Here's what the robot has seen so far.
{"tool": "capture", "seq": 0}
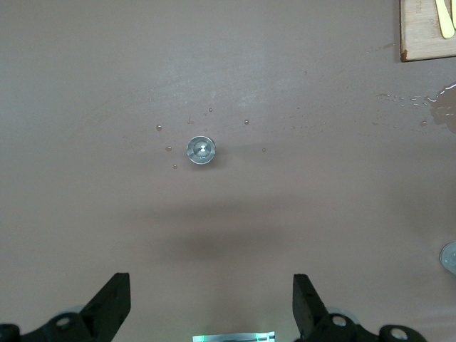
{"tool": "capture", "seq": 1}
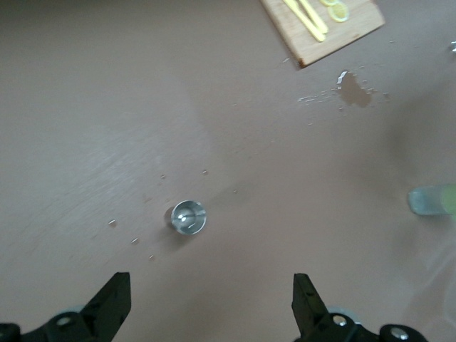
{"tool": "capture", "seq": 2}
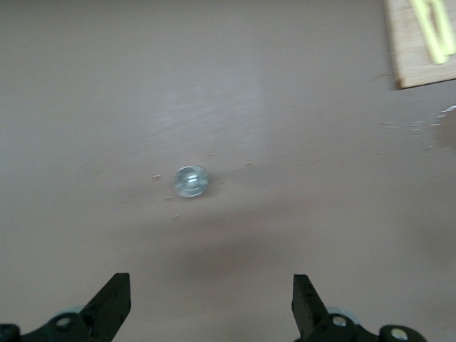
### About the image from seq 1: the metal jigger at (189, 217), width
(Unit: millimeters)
64 mm

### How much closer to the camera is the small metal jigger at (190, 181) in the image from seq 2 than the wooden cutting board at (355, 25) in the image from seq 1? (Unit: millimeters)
154 mm

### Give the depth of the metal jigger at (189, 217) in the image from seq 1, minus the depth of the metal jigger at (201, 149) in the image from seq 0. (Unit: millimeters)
-82 mm

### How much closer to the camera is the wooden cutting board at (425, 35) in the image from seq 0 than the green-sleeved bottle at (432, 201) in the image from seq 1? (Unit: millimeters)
114 mm

